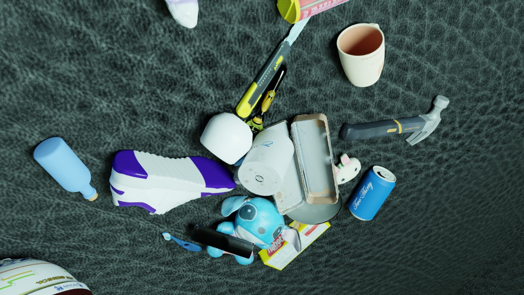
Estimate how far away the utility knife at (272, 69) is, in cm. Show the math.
Edge pixels: (304, 19), (239, 116)
Real size across the view ≈ 21.2 cm
Apparent size = √((304 - 239)² + (116 - 19)²) = 117 px
Focal length ≈ 380 px
Distance = focal length · real size / apparent size = 380 · 21.2 / 117 = 68.9 cm
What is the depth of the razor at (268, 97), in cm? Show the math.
Edge pixels: (287, 69), (249, 127)
Real size across the view ≈ 13.2 cm
Apparent size = √((287 - 249)² + (127 - 69)²) = 69 px
Distance = focal length · real size / apparent size = 380 · 13.2 / 69 = 72.7 cm
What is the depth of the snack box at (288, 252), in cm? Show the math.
Edge pixels: (275, 268), (326, 222)
Real size across the view ≈ 19.5 cm
Apparent size = √((326 - 275)² + (268 - 222)²) = 69 px
Distance = focal length · real size / apparent size = 380 · 19.5 / 69 = 107.4 cm
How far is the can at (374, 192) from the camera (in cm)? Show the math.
Edge pixels: (387, 169), (355, 216)
Real size across the view ≈ 16.1 cm
Apparent size = √((387 - 355)² + (216 - 169)²) = 57 px
Distance = focal length · real size / apparent size = 380 · 16.1 / 57 = 107.3 cm
